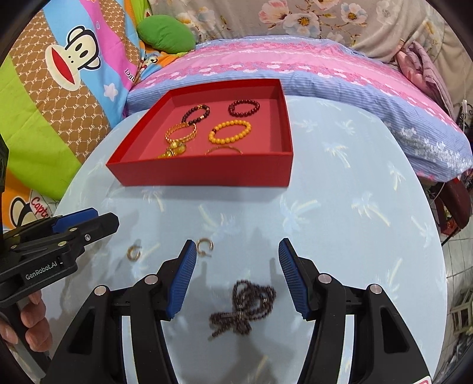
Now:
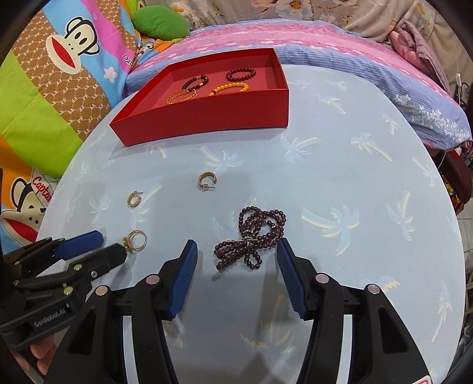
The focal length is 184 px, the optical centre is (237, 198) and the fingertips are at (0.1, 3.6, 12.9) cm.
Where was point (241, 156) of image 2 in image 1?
[239, 223]
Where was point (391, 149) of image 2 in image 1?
[391, 211]
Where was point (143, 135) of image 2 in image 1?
[141, 179]
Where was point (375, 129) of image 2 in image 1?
[377, 187]
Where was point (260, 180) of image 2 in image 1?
[256, 250]
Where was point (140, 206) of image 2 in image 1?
[140, 261]
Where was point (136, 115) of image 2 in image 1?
[133, 162]
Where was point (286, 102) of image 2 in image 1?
[289, 166]
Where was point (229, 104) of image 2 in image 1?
[229, 165]
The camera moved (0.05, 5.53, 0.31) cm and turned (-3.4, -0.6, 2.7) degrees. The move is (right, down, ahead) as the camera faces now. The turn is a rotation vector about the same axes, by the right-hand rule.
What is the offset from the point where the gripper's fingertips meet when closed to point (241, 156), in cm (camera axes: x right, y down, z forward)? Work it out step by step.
In image 1: (239, 223)
Lens distortion: small
With the camera's turn undone = (239, 223) rotated by (3.4, 0.6, -2.7) degrees = (242, 212)
Parallax in y = 212 - 156 = 56 px
Pixels from centre = 212 - 198 = 14 px
Depth = (focal length * move down - pixels from centre * move ahead) / parallax = (184 * 5.53 - 14 * 0.31) / 56 = (1017.52 - 4.34) / 56 = 1013.18 / 56 = 18.1 cm
Right of the camera = (x - centre x) * depth / focal length = (241 - 237) * 18.1 / 184 = 0.4 cm
Down from the camera = (y - centre y) * depth / focal length = (156 - 198) * 18.1 / 184 = -4.1 cm
From the fingertips = (right, down, depth) - fingertips = (0.4, -4.1, 18.1) - (0.1, 3.6, 12.9) = (0.3, -7.7, 5.2) cm
Between the fingers? no
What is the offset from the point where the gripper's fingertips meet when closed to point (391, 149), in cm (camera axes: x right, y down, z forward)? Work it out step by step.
In image 1: (391, 211)
Lens distortion: too large to triangulate
Depth: about 15.9 cm
Right of the camera: about 18.9 cm
Down from the camera: about -6.0 cm
From the fingertips = (right, down, depth) - fingertips = (18.9, -6.0, 15.9) - (0.1, 3.6, 12.9) = (18.8, -9.6, 3.0) cm
Between the fingers? no
